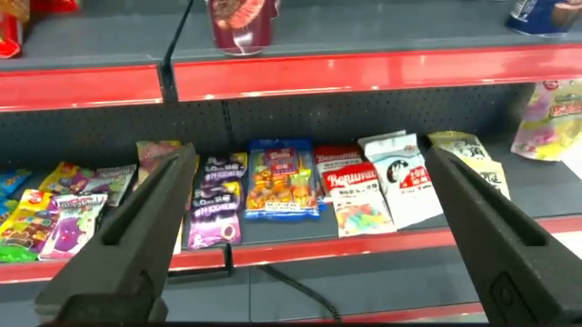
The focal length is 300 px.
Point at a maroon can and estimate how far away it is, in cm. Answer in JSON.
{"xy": [241, 17], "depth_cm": 29.5}
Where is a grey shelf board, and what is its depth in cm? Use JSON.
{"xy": [320, 26], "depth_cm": 36.2}
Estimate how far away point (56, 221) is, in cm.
68.0
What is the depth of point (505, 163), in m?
0.794
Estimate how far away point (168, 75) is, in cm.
33.0
